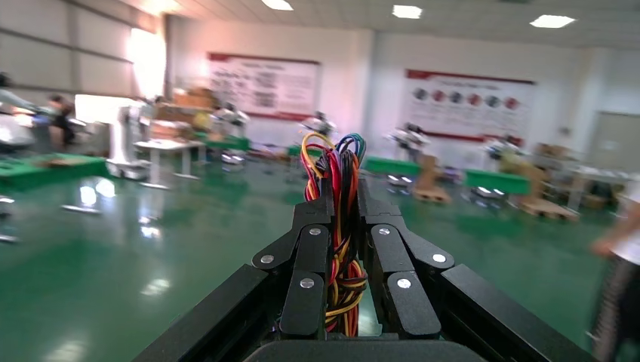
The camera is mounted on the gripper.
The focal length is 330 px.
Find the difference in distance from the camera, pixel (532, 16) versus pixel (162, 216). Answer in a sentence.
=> How much farther pixel (532, 16) is than pixel (162, 216) from the camera: 1.25 metres.
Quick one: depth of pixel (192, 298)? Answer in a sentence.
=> In this image, the depth of pixel (192, 298) is roughly 2.40 metres.
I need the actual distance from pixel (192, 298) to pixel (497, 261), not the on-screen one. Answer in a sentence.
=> As the crow flies, pixel (192, 298) to pixel (497, 261) is 3.07 metres.
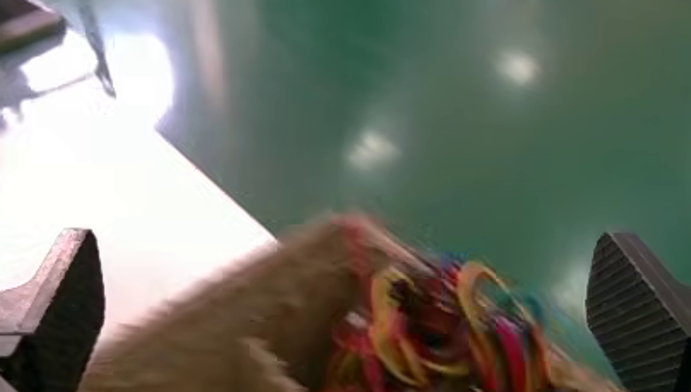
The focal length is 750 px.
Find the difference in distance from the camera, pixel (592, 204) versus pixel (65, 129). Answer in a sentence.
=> How much farther pixel (592, 204) is than pixel (65, 129) from the camera: 0.86 metres.
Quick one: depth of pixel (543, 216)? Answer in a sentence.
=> In this image, the depth of pixel (543, 216) is roughly 1.80 metres.
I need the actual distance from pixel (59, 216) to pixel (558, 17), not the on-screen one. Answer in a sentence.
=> As the crow flies, pixel (59, 216) to pixel (558, 17) is 2.14 metres.
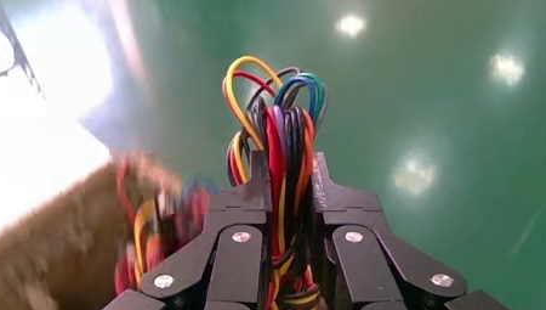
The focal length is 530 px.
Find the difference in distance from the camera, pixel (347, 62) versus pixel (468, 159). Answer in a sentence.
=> How much farther pixel (347, 62) is than pixel (468, 159) from the camera: 0.45 metres.
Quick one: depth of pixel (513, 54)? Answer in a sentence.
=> In this image, the depth of pixel (513, 54) is roughly 1.92 metres.
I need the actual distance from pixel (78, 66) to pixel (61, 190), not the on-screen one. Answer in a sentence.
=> As the crow flies, pixel (78, 66) to pixel (61, 190) is 2.10 metres.
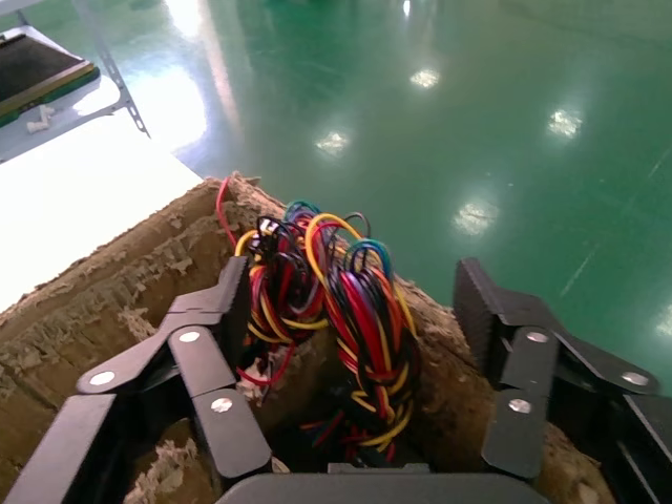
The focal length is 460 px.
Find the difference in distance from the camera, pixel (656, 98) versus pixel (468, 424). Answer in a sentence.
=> How much farther pixel (656, 98) is than pixel (468, 424) from the camera: 1.53 metres.
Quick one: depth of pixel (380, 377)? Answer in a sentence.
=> In this image, the depth of pixel (380, 377) is roughly 0.17 metres.
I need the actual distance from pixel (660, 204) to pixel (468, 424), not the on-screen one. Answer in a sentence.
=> As the crow flies, pixel (660, 204) to pixel (468, 424) is 1.54 metres.
